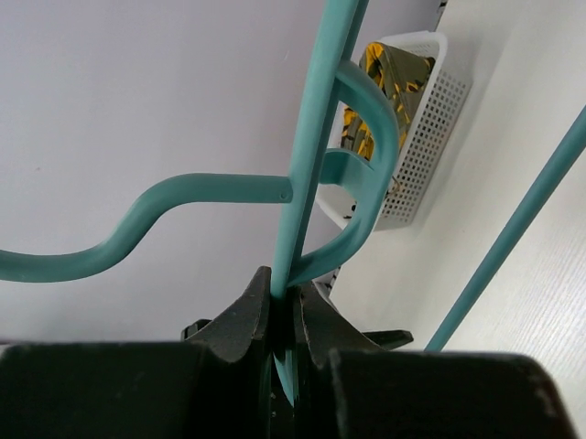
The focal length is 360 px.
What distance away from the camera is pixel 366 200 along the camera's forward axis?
0.323 ft

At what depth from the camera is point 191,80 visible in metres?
0.67

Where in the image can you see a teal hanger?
[311,183]

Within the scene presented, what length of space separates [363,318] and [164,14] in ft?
2.23

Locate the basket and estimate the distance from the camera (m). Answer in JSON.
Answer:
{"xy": [412, 137], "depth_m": 0.543}

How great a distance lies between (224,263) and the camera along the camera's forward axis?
84.9cm

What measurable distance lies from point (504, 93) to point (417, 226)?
24.8 centimetres

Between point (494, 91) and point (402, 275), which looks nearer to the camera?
point (494, 91)

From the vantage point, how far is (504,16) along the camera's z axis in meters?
0.55

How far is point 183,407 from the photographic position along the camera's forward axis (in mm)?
31

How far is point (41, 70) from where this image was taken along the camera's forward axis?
0.59m

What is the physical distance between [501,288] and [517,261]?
43 mm

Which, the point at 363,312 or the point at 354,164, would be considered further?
the point at 363,312

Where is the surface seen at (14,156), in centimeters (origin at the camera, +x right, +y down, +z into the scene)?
(-49.4, -11.7, 62.8)

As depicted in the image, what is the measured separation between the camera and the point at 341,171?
103 millimetres

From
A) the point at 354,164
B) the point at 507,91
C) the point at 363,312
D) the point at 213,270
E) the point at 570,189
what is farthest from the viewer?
the point at 213,270

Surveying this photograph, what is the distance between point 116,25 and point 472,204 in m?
0.65

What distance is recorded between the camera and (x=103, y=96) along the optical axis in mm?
635

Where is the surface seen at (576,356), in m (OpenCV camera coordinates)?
(0.308, 0.146, 0.386)
